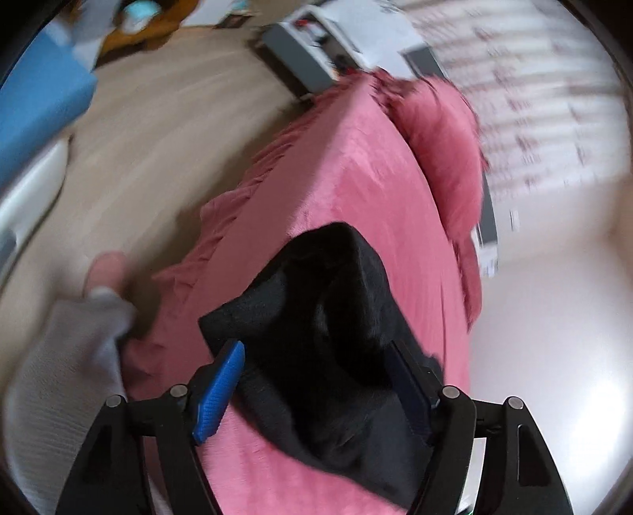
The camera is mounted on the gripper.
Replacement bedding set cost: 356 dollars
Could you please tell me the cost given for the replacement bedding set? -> The replacement bedding set costs 356 dollars.
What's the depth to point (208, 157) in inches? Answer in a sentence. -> The depth is 26.6 inches.
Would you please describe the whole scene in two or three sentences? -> This is a tilted, wide-angle view of a bedroom, with a bed dressed in pink ruffled bedding and a matching pillow. A crumpled black cloth lies on the bed near the gripper's two fingers, one of which has a blue pad. A person's leg in grey clothing is at the lower left, and there is a nightstand near the head of the bed and a patterned curtain beyond it.
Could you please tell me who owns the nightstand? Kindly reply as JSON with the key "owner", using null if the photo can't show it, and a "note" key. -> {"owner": null, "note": "The photo can't show who owns the nightstand."}
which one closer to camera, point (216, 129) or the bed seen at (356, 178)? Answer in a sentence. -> Pretty sure it's the bed seen at (356, 178).
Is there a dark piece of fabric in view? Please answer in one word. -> Yes
